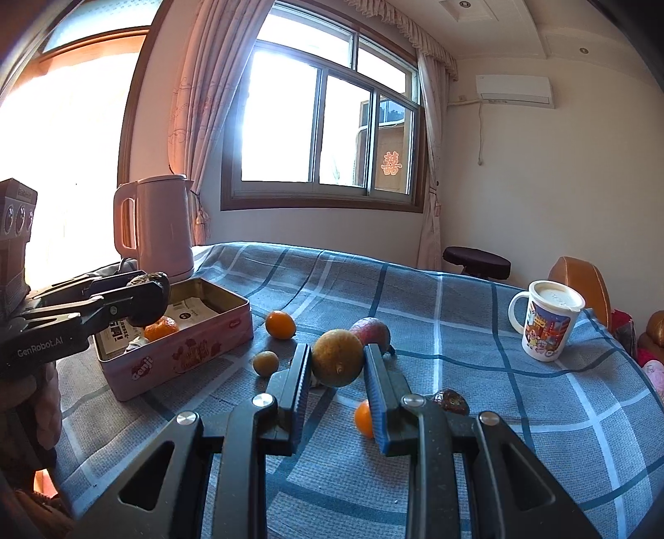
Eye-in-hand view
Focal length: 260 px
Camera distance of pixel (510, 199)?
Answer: 1.862 meters
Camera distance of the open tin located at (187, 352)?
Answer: 0.234 meters
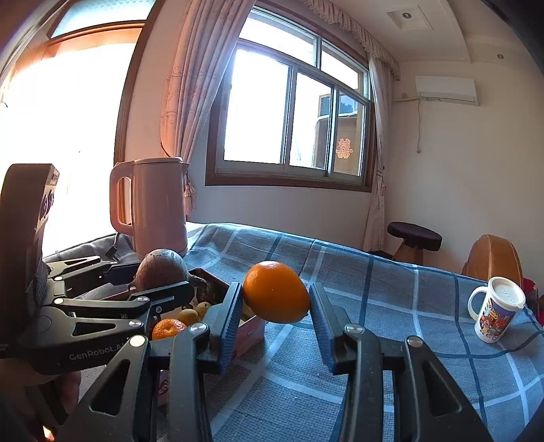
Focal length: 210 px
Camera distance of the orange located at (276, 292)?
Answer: 0.108 meters
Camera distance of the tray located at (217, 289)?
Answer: 0.304 meters
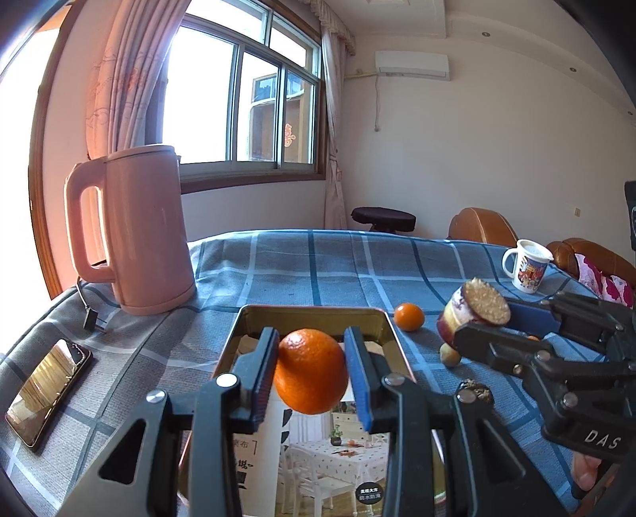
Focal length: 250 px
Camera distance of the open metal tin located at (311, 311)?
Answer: 0.253 meters
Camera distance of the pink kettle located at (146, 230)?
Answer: 0.270 meters
